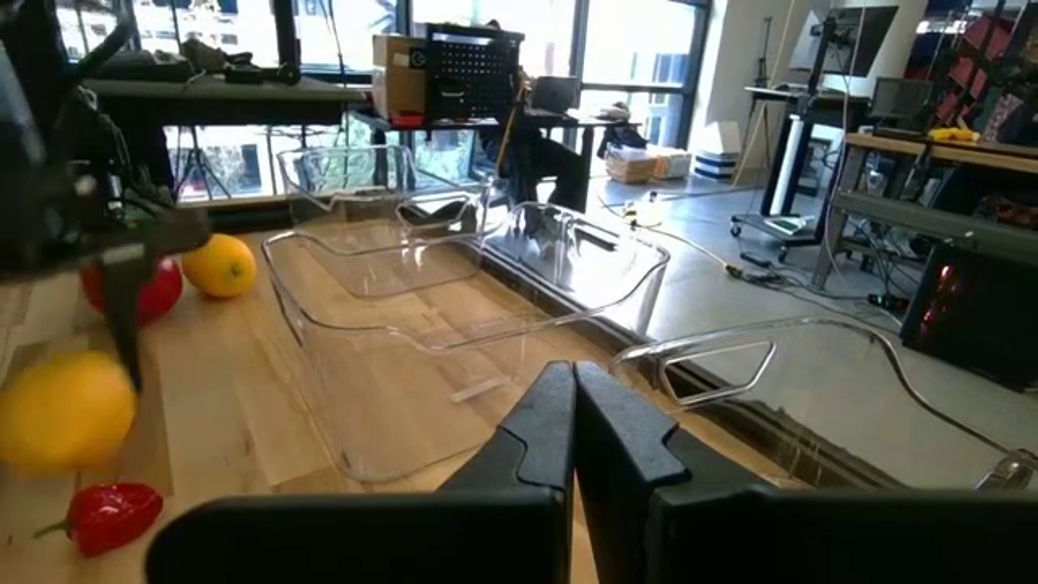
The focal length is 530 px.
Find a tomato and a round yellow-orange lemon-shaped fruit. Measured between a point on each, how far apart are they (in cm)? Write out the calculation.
Tomato: pixel (153, 309), depth ≈ 43.9 cm
Round yellow-orange lemon-shaped fruit: pixel (218, 266), depth ≈ 47.9 cm
Difference across the image ≈ 4.9 cm
Depth difference = 47.9 - 43.9 = 4.0 cm
Straight-line distance = √(difference across the image² + depth difference²) = √(4.9² + 4.0²) = 6.3 cm
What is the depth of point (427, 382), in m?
0.40
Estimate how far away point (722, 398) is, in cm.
37.7
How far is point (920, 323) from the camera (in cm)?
245.8
